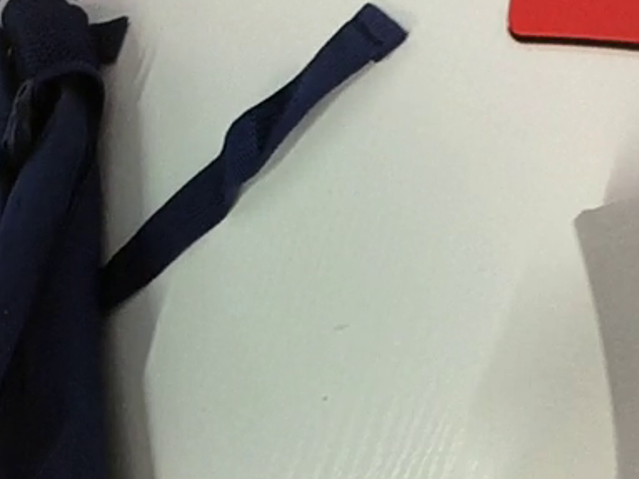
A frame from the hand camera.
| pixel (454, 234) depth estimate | 17 cm |
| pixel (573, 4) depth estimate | 16 cm |
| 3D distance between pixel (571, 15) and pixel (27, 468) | 26 cm |
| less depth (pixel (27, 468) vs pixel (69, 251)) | Pixel (27, 468) |
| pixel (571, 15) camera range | 16 cm |
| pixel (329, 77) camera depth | 21 cm |
